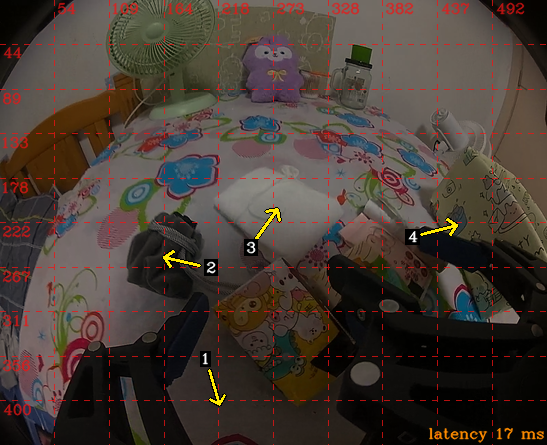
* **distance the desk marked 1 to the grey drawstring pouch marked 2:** 0.099 m.
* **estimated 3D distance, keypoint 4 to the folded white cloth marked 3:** 0.193 m.
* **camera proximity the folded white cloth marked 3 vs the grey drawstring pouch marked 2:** The grey drawstring pouch.
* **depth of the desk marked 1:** 0.094 m.
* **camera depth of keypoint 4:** 0.163 m.
